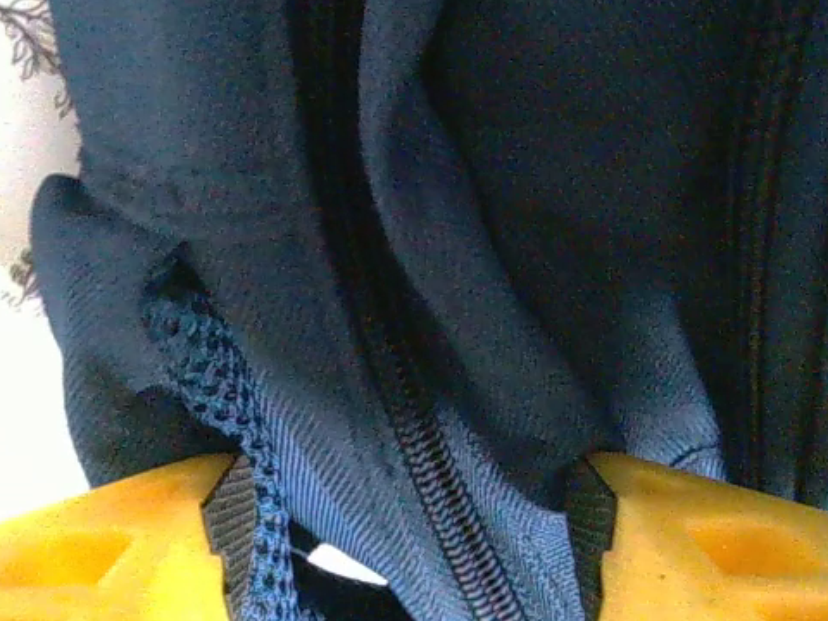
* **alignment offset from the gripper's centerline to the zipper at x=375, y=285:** left: 0.005 metres, up: 0.027 metres
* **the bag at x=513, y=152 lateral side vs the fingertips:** right
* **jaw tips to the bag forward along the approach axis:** 0.016 metres
